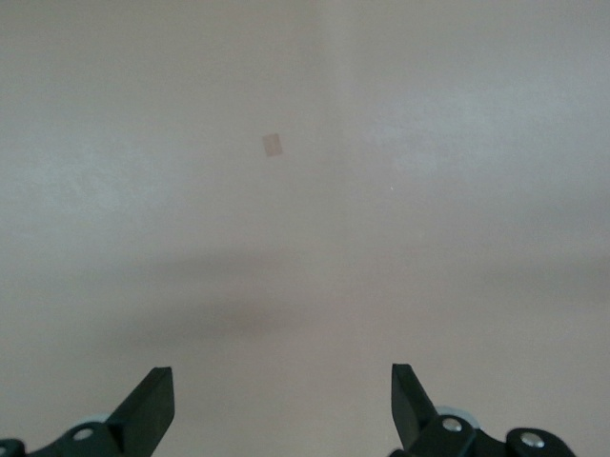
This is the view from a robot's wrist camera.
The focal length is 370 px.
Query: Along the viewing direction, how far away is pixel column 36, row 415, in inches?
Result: 22.8 in
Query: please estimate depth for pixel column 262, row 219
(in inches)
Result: 20.9 in
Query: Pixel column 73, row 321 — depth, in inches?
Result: 22.0 in
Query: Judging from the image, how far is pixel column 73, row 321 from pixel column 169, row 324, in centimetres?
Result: 14.9 cm
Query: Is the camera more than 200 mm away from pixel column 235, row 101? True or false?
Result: true
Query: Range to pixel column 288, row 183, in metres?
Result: 0.522 m
